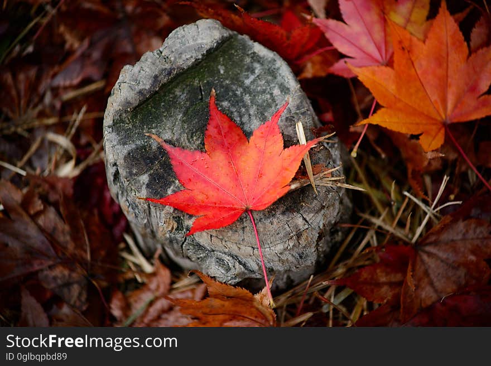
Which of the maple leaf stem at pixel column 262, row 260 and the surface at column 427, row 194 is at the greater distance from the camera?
surface at column 427, row 194
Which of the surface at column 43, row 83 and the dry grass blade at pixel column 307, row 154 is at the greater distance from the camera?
surface at column 43, row 83
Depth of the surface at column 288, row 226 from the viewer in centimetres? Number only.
26.1
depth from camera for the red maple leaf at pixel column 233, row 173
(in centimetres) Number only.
25.5
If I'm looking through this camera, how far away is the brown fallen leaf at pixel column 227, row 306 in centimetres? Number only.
26.6
